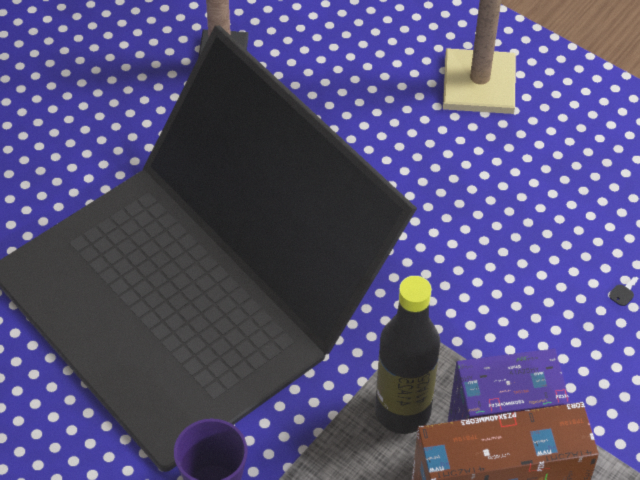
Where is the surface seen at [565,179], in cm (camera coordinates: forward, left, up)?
(195.9, -28.7, 7.1)

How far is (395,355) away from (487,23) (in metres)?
0.478

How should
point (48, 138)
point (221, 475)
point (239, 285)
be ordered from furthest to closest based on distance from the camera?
point (48, 138)
point (239, 285)
point (221, 475)

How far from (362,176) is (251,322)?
8.30 inches

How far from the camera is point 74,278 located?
185.8 cm

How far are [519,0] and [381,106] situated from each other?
3.655ft

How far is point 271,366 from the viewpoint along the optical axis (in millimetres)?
1795

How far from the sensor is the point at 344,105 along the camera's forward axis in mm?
2021

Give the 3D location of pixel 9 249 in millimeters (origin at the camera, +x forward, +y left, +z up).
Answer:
(1894, 351, -11)

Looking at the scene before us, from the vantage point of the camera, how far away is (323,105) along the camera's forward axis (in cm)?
202.0

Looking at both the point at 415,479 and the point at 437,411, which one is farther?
the point at 437,411

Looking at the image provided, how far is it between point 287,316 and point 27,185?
1.170 ft

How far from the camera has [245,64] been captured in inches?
72.19

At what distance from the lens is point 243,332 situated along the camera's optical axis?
1.818 meters

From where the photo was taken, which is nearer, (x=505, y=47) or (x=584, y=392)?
(x=584, y=392)

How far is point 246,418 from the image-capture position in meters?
1.772

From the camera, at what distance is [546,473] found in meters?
1.537
